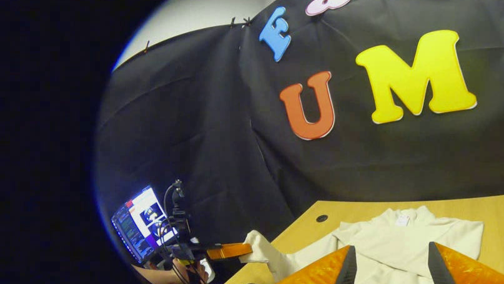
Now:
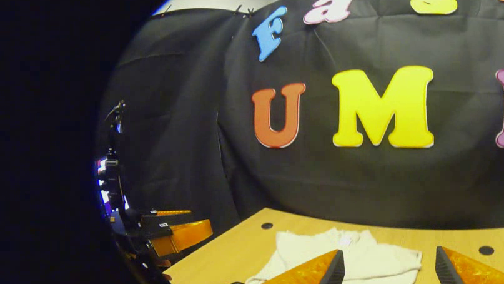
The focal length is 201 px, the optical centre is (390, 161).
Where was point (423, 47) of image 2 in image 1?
[438, 12]
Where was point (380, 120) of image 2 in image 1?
[416, 89]
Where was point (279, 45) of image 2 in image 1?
[291, 42]
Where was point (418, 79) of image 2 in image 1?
[445, 42]
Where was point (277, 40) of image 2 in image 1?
[287, 38]
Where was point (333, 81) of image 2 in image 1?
[358, 61]
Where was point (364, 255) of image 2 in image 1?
[422, 233]
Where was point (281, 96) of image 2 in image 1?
[308, 88]
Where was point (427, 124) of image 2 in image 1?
[466, 85]
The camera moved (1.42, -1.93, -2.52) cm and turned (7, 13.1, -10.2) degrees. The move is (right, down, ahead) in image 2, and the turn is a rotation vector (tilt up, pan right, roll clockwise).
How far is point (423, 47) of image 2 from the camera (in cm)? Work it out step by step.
In image 1: (438, 12)
Lens distortion: too large to triangulate
Depth ≈ 60.1 cm
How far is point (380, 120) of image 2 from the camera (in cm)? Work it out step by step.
In image 1: (416, 89)
Lens distortion: too large to triangulate
Depth ≈ 66.6 cm
